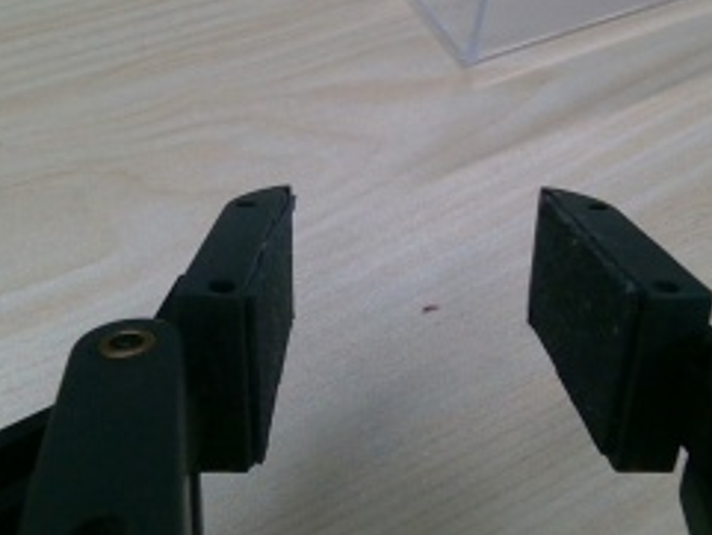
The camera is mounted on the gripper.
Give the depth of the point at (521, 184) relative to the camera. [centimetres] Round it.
roughly 17 cm
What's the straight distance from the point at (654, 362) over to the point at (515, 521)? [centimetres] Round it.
roughly 6 cm
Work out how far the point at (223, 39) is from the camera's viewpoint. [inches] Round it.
roughly 8 in
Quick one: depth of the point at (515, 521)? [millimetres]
roughly 123 mm
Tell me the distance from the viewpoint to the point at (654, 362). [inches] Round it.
roughly 3 in
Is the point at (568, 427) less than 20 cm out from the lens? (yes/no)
yes
